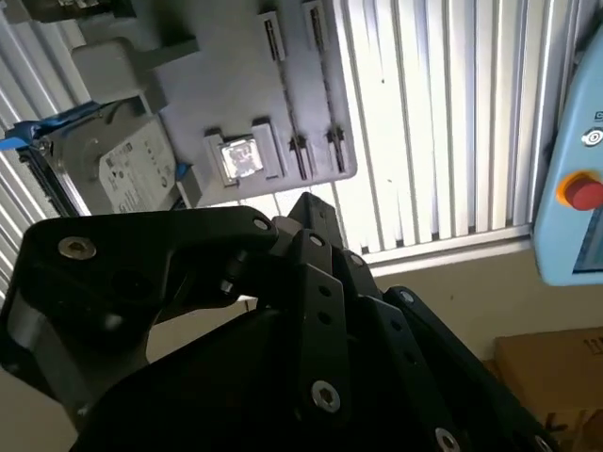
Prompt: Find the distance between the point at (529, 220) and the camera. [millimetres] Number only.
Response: 405

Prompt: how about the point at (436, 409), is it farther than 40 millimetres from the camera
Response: Yes.

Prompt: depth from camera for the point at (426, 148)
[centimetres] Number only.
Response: 36.5

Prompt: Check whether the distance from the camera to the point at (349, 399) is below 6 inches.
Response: Yes.

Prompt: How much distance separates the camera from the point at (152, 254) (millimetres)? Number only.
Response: 80

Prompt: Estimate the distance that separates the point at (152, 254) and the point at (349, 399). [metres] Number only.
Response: 0.049

